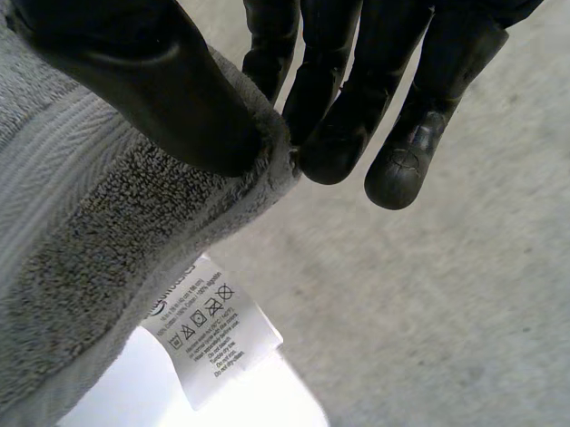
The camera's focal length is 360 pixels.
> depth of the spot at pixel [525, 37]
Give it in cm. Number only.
55.1
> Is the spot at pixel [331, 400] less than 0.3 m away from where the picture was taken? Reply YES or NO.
NO.
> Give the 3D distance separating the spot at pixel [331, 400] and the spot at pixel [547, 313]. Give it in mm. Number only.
406
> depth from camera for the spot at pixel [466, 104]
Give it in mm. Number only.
582
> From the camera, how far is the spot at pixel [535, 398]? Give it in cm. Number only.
60.3
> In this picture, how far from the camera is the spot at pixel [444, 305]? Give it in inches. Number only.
24.5
